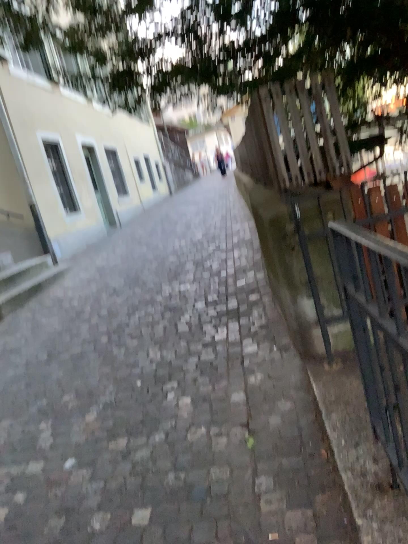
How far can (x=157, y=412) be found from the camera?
2555mm

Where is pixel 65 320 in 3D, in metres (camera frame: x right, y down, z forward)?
(-1.27, 0.51, 4.19)

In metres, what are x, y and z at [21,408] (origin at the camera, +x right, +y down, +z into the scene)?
(-1.17, 0.92, 2.93)

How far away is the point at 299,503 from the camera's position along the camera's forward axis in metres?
1.77

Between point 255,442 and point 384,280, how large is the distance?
1236mm

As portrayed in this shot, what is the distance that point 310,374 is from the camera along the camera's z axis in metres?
2.53

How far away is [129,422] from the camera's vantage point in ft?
8.25

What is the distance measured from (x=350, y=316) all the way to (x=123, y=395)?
189 centimetres

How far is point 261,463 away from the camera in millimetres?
1936

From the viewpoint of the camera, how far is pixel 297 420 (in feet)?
7.19

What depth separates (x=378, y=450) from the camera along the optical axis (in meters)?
1.53

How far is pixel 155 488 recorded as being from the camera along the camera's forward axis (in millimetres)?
1963

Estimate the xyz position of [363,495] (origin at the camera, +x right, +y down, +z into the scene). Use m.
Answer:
(0.53, 0.76, 1.50)

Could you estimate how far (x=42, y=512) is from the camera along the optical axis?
2.03 meters

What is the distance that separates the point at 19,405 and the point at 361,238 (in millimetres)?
2616

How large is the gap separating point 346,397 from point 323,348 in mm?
411
